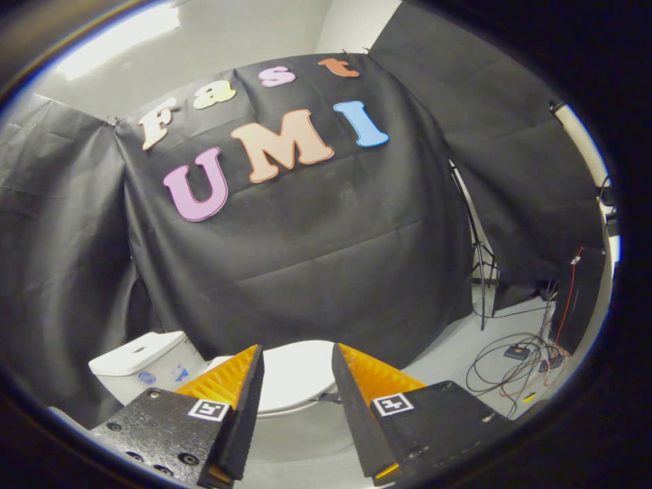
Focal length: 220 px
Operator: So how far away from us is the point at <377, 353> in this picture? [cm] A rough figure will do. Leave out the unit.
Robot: 72
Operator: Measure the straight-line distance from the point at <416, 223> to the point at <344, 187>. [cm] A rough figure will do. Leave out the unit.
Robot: 29
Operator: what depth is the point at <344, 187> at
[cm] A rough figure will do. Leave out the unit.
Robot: 73
